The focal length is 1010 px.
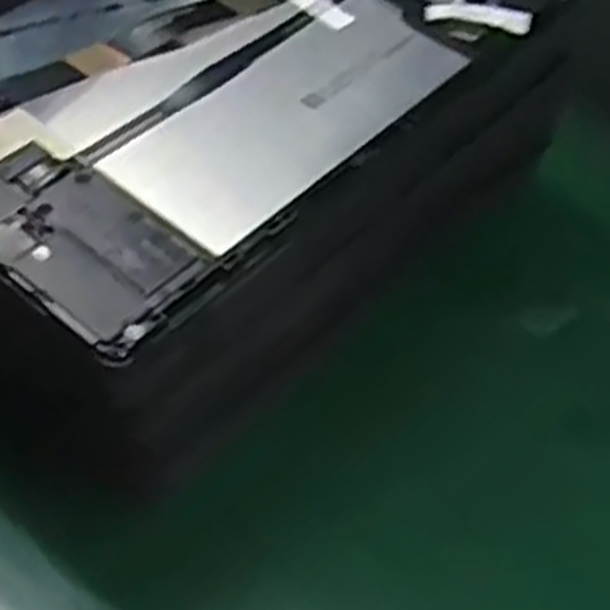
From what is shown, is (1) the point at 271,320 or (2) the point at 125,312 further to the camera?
(1) the point at 271,320

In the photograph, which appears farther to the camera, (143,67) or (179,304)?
(143,67)

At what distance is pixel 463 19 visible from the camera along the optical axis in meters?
0.36

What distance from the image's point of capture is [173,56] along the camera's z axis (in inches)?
12.94

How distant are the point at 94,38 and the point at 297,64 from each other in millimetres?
69

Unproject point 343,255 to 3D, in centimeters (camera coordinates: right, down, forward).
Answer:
(1.2, -1.6, 32.2)

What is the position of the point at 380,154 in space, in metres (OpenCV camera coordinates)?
(0.023, -0.046, 0.311)

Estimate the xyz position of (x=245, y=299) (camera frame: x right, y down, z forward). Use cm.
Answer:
(-1.7, -0.2, 28.3)

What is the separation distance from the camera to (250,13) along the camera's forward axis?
35.3cm

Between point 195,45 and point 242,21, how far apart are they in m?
0.02

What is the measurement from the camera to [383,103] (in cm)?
32.7

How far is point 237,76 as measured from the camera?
0.33 m

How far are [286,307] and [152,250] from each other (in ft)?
0.18

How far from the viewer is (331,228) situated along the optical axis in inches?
12.04

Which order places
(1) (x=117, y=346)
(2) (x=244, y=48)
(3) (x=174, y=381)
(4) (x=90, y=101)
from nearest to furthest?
1. (1) (x=117, y=346)
2. (3) (x=174, y=381)
3. (4) (x=90, y=101)
4. (2) (x=244, y=48)

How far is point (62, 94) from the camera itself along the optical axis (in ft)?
1.02

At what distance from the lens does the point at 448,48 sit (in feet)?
1.14

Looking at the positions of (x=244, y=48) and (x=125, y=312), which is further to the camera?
(x=244, y=48)

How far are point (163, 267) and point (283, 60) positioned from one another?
10.6 centimetres

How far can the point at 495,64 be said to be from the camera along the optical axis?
34.6 centimetres

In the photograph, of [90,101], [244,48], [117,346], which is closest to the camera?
[117,346]

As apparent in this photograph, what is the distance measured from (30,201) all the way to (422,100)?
0.13 metres

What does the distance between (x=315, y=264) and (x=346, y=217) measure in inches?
0.70
